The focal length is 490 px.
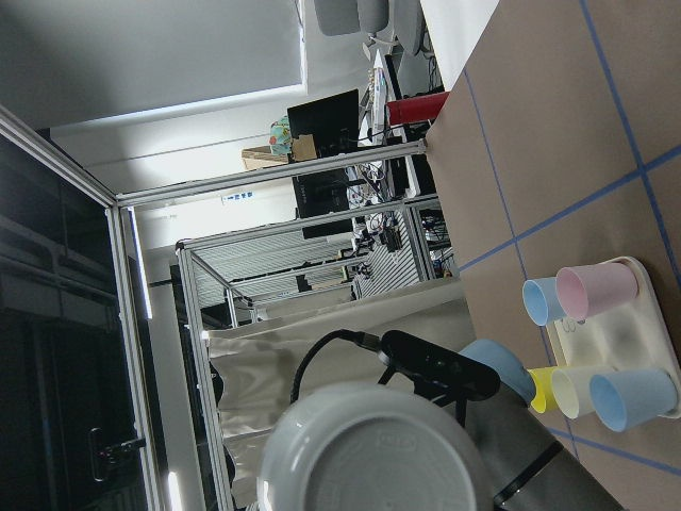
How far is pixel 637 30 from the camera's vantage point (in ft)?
1.910

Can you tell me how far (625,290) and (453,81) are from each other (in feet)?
3.024

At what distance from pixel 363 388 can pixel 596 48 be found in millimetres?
591

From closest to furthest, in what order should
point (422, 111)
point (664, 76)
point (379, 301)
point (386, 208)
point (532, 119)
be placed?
point (664, 76) → point (532, 119) → point (422, 111) → point (379, 301) → point (386, 208)

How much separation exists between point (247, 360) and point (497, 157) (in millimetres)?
1272

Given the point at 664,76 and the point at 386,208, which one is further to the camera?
the point at 386,208

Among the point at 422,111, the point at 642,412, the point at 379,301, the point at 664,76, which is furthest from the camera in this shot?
the point at 379,301

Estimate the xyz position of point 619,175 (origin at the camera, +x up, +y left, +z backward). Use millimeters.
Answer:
(107, -377, -667)

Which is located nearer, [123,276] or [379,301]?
[123,276]

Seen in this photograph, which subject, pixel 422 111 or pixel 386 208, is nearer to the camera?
pixel 422 111

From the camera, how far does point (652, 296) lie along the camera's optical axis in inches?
25.33

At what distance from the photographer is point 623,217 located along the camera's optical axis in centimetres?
67.7

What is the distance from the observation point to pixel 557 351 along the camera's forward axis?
3.067ft

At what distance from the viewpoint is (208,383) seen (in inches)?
73.23

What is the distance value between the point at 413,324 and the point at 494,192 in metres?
0.969

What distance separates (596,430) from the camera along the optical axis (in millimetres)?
856

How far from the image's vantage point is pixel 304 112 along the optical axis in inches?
83.46

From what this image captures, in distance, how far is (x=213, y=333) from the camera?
191.8 centimetres

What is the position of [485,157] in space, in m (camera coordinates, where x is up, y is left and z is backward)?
(0.211, -0.313, -1.072)

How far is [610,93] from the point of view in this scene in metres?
0.653

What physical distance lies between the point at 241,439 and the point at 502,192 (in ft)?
4.492

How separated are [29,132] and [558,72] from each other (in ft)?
3.178

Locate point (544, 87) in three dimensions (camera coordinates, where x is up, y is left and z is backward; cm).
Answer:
(27.0, -32.9, -80.0)
